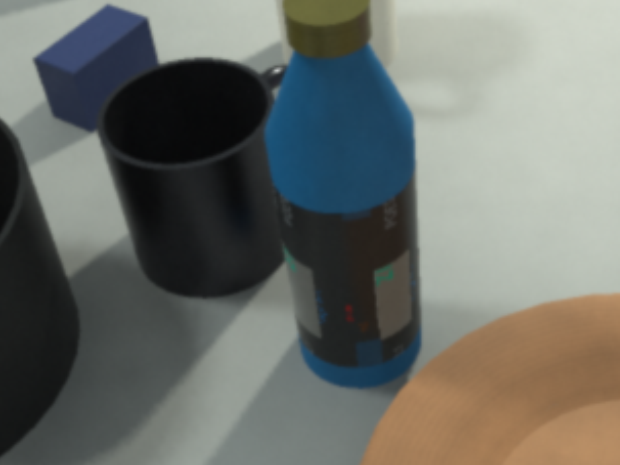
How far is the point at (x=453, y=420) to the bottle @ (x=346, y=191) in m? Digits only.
0.115
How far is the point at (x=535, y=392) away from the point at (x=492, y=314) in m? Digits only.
0.055
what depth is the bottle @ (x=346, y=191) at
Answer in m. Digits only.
0.380
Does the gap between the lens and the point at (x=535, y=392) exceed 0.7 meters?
No.
